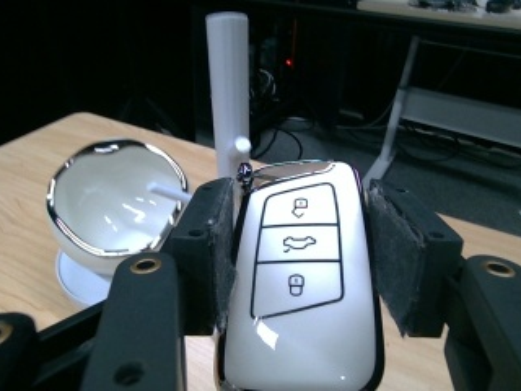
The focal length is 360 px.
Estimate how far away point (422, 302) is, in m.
0.076
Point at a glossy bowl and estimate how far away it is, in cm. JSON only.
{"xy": [119, 209], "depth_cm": 38.5}
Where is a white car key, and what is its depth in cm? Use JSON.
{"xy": [302, 285], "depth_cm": 8.2}
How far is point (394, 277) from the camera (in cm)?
8.4
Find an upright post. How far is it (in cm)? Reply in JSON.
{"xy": [228, 80], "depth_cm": 17.9}
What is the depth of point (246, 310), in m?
0.081
